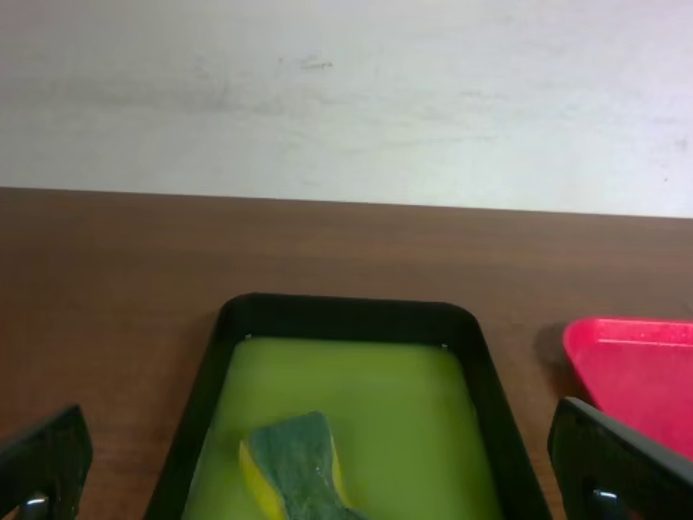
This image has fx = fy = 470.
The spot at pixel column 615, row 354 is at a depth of 38 cm.
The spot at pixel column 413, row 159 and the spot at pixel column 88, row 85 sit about 41 cm from each other.
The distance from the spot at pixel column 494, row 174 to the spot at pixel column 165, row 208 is 42 cm.
